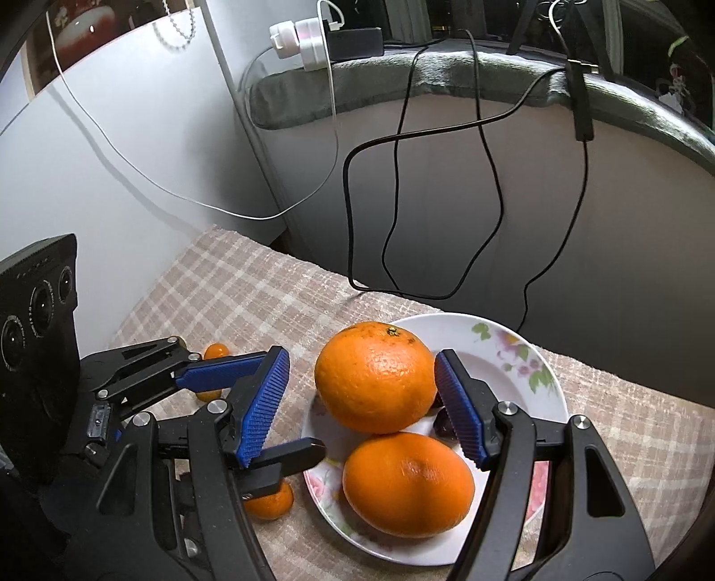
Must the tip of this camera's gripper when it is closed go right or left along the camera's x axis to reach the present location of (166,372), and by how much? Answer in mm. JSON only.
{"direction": "left", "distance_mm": 106}

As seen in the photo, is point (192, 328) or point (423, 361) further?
point (192, 328)

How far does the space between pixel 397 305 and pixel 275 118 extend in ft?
1.065

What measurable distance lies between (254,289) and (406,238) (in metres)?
0.222

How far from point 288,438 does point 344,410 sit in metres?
0.096

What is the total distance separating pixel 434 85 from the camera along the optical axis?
0.641 feet

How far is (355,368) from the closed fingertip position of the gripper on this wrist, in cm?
0.8

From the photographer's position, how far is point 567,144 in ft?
0.561

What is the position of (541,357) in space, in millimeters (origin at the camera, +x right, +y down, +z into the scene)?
(126, 52, 156)

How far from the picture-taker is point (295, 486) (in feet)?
0.531

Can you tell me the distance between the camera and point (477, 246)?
32.6cm

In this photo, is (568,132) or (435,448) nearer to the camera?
(435,448)

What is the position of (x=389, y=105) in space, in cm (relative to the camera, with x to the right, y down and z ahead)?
(3.2, -19.0, 25.1)

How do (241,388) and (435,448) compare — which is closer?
(241,388)

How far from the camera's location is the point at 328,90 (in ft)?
0.881

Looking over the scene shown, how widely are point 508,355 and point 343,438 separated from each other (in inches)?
5.07

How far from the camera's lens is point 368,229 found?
42.9 cm

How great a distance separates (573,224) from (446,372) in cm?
19.4

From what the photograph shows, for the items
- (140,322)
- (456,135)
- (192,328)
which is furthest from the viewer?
(140,322)

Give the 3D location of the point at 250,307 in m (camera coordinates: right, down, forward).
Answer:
(-0.119, 0.027, 0.284)

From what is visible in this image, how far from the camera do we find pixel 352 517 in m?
0.123

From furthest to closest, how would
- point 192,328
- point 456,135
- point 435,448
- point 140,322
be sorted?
point 140,322
point 192,328
point 456,135
point 435,448

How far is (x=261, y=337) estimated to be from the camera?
0.256 metres

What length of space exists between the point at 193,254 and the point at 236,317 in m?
0.182

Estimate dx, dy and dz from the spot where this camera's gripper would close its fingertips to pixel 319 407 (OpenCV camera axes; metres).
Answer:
(-0.029, 0.049, 0.044)

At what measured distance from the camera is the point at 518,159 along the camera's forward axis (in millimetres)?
216

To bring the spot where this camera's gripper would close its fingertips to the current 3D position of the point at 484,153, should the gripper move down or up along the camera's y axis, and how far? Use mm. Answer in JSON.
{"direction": "up", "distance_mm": 167}
